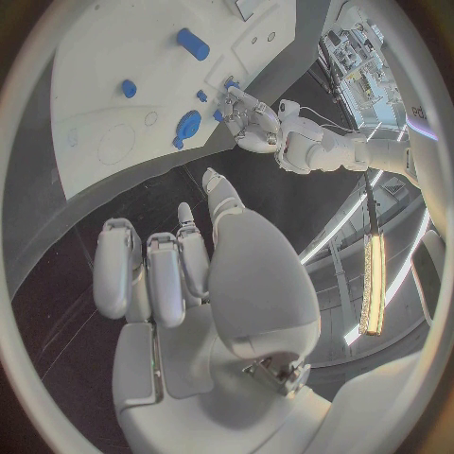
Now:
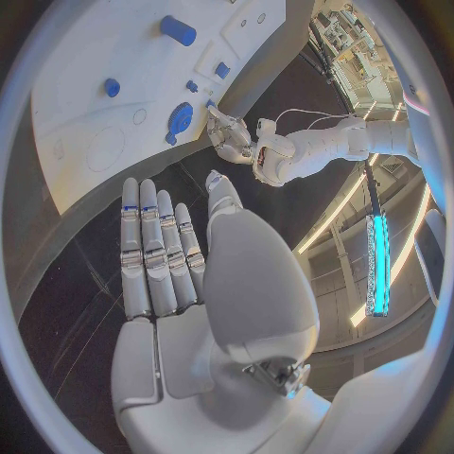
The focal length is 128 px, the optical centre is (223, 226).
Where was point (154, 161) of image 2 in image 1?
[161, 162]
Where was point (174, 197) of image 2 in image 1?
[177, 198]
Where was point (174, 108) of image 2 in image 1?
[183, 114]
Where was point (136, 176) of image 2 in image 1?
[142, 174]
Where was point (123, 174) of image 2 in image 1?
[130, 170]
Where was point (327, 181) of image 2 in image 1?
[328, 198]
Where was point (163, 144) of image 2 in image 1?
[170, 147]
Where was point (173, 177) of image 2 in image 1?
[177, 179]
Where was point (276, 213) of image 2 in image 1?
[276, 225]
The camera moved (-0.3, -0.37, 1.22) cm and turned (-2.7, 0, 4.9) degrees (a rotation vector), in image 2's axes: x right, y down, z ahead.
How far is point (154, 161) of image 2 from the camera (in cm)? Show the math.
In image 1: (161, 162)
Lens distortion: too large to triangulate
Estimated depth ≈ 27.5 cm
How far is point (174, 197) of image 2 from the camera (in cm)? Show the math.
In image 1: (177, 198)
Lens distortion: small
Without the rotation = (177, 198) rotated by (2.7, 0, -4.9) degrees = (174, 196)
Disparity in y = 196 - 197 = -1 px, too small to triangulate
Estimated depth ≈ 76.6 cm
